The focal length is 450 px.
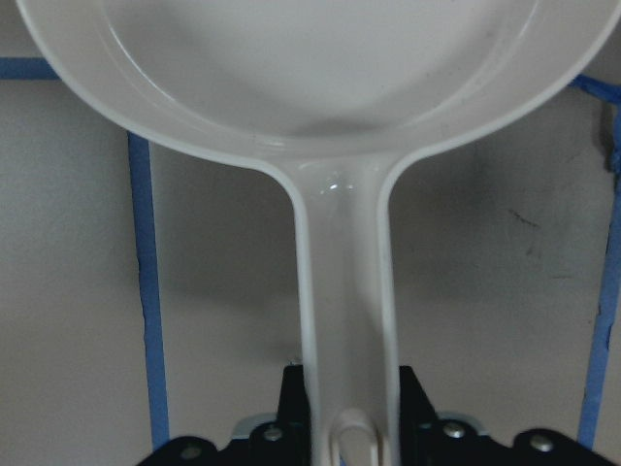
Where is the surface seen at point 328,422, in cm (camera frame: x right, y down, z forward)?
(0.5, 5.8, 13.9)

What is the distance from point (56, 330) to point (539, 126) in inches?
10.48

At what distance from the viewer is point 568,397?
245 millimetres

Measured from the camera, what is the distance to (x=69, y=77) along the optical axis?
0.148 meters

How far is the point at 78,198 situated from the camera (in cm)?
22.4

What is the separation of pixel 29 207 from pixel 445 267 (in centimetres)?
21.2

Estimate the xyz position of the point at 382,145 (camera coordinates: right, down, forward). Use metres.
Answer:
(0.028, -0.036, 0.179)

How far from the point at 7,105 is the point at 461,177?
222mm

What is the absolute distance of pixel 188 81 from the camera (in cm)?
18.8

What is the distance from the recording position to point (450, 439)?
10.9 centimetres

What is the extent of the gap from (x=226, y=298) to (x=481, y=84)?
156 millimetres

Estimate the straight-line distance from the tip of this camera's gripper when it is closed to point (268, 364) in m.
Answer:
0.090

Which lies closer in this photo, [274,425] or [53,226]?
[274,425]

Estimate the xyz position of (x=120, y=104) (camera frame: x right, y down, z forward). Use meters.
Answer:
(-0.067, -0.046, 0.157)

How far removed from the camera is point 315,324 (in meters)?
0.143

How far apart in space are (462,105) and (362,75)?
45 mm

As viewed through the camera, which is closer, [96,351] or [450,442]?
[450,442]

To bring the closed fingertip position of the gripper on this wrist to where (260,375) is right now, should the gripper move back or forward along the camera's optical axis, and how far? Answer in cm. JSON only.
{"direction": "forward", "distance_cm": 8.2}

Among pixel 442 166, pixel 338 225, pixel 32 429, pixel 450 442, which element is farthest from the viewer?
pixel 32 429

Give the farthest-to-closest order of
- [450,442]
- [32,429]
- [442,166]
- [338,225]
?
[32,429]
[442,166]
[338,225]
[450,442]

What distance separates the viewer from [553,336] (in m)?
0.238

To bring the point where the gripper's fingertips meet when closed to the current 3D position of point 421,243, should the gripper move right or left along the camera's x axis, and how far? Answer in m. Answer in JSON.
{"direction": "right", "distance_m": 0.043}

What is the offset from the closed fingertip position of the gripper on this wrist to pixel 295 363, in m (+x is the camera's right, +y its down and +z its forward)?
(-0.022, 0.011, 0.079)

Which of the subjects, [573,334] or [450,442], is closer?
[450,442]

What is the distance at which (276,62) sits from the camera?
0.637 feet

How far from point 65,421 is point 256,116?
0.654 ft

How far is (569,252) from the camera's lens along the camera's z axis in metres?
0.229
